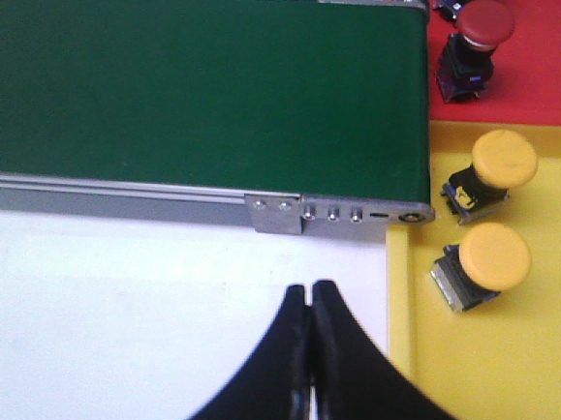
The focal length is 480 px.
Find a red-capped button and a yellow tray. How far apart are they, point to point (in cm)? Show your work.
Red-capped button: at (485, 21), depth ≈ 32.4 cm
Yellow tray: at (521, 363), depth ≈ 30.9 cm
Offset across the image ≈ 22.6 cm
Depth offset = 32.4 - 30.9 = 1.5 cm
Straight-line distance = sqrt(offset across the image^2 + depth offset^2) = sqrt(22.6^2 + 1.5^2) = 22.6 cm
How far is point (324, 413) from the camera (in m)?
0.082
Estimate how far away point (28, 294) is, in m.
0.329
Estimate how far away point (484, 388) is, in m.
0.304
